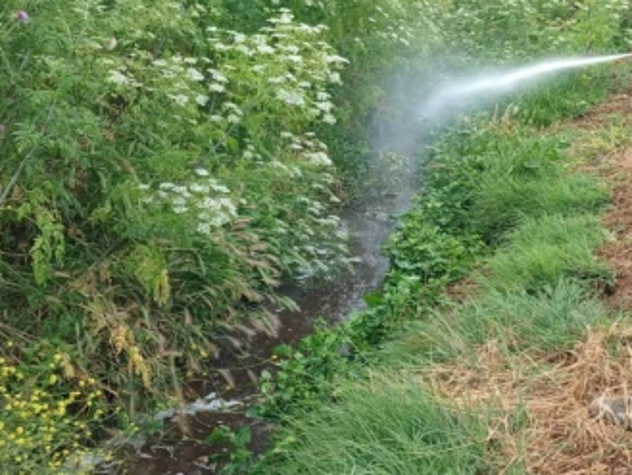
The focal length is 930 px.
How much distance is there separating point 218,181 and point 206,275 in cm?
74

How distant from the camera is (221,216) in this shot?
4.65m

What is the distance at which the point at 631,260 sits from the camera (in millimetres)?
5483

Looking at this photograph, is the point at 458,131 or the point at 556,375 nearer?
the point at 556,375

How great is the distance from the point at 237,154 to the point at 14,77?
173cm

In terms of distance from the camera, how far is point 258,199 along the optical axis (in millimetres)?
5884

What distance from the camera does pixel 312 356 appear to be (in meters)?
5.25

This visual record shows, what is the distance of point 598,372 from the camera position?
4.10m

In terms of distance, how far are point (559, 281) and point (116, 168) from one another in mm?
2521

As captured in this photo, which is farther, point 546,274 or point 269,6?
point 269,6

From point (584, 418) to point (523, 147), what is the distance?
4337 mm

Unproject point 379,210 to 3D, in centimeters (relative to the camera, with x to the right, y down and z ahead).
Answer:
(55, -23, 792)

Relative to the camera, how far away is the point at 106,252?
520 cm

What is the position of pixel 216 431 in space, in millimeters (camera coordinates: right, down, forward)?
(-510, 1004, 4862)

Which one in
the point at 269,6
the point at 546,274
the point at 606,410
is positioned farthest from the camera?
the point at 269,6

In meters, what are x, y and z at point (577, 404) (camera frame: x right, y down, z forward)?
(1.13, 0.72, 3.93)

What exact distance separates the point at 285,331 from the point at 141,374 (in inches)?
49.4

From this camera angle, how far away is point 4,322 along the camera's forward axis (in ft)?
15.9

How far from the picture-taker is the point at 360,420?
4.16 metres

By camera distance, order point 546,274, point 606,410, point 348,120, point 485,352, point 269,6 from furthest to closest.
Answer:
point 348,120 > point 269,6 > point 546,274 > point 485,352 > point 606,410

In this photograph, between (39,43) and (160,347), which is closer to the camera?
(39,43)

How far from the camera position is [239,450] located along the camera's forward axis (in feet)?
15.3

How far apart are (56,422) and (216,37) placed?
2.73 meters
